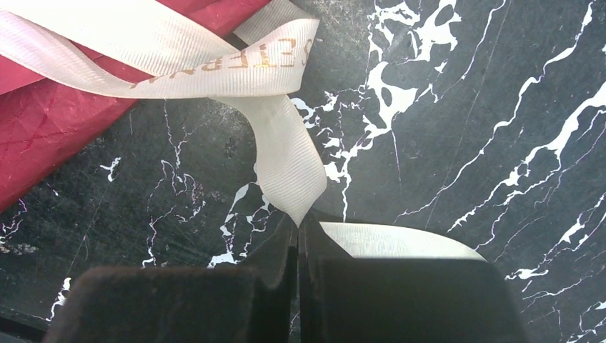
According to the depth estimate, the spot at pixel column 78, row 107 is 118 mm from the camera.
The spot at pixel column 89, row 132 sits 125 mm from the camera.
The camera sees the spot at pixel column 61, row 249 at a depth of 182 mm.
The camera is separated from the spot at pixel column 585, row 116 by 165 mm.
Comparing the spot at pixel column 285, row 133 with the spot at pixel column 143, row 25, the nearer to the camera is the spot at pixel column 143, row 25.
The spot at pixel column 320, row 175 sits 162 mm from the camera.
